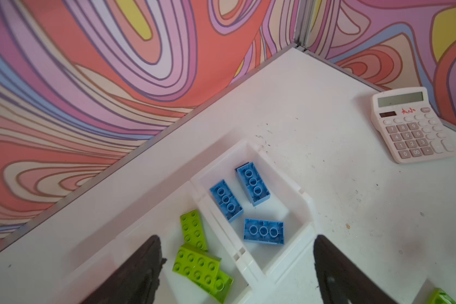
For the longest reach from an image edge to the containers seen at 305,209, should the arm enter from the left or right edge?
left
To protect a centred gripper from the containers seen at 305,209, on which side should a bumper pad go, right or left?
right
